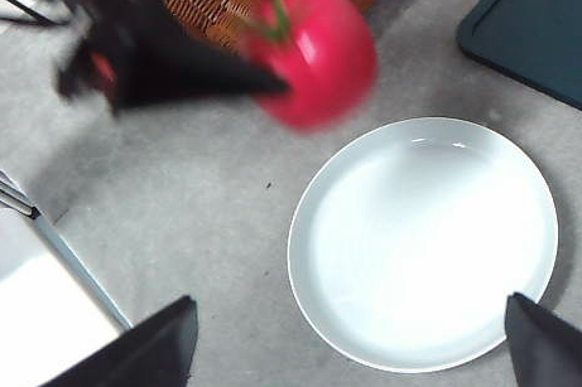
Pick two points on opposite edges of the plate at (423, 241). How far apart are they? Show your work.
Physical size ~ 18.3 cm
Edge pixels: (331, 345), (511, 141)
Size in pixels = sqrt((511 - 331)**2 + (345 - 141)**2) = 272 px
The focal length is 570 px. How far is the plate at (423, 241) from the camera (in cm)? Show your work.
Depth = focal length * physical size / size in pixels = 570 * 18.3 / 272 = 38.3 cm
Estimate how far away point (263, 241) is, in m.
0.443
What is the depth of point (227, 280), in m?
0.436
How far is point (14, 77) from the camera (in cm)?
66.6
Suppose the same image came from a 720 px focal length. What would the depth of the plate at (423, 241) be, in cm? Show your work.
Depth = focal length * physical size / size in pixels = 720 * 18.3 / 272 = 48.4 cm
